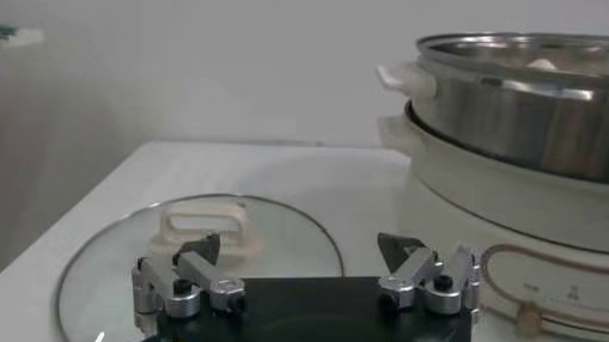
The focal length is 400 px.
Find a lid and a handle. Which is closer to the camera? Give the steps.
Lid: at (278, 244), depth ≈ 44.6 cm
Handle: at (405, 79), depth ≈ 36.1 cm
Depths: 36.1 < 44.6
Closer: handle
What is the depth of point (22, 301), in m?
0.365
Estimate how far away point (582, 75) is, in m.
0.258
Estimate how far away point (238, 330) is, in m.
0.137
